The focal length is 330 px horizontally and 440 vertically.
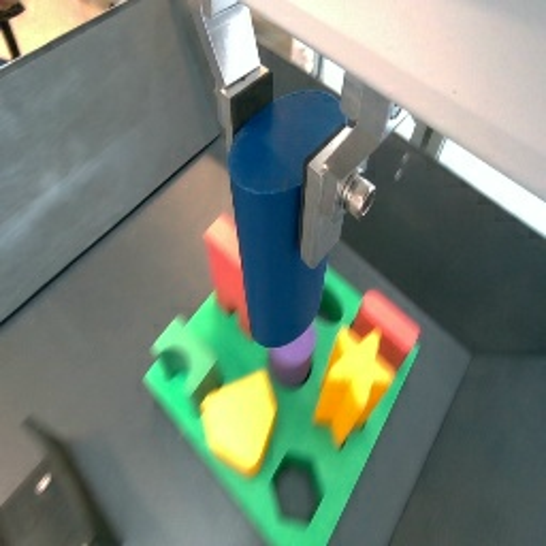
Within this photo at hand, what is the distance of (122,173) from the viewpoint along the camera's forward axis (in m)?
0.534

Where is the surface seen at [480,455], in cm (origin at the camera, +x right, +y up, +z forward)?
(22.7, -14.5, 34.9)

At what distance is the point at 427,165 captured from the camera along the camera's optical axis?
1.323 feet

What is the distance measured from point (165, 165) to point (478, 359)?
52.4cm

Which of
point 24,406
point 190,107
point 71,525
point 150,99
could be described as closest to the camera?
point 71,525

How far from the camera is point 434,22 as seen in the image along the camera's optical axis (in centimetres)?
6.0

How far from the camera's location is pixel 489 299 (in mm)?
405

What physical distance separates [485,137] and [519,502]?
1.153ft

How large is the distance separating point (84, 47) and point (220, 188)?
258 millimetres

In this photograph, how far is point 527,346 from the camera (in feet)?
1.287

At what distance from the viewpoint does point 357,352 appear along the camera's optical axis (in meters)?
0.284

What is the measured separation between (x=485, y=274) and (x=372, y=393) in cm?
22.0

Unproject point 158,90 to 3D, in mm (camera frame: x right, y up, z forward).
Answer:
(-183, 231, 560)

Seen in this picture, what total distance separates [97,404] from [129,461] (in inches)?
2.83

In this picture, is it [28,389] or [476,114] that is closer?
[476,114]

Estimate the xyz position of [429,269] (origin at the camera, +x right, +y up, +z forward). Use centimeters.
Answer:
(21.8, 0.3, 44.4)

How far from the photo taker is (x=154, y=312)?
0.468 metres

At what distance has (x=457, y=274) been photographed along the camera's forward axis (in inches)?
16.58

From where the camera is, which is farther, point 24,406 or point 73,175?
point 73,175

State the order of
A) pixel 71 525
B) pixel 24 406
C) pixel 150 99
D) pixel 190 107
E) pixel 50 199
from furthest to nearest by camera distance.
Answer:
pixel 190 107, pixel 150 99, pixel 50 199, pixel 24 406, pixel 71 525

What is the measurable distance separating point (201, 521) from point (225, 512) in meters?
0.026

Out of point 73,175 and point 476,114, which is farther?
point 73,175

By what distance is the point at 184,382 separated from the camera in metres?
0.375
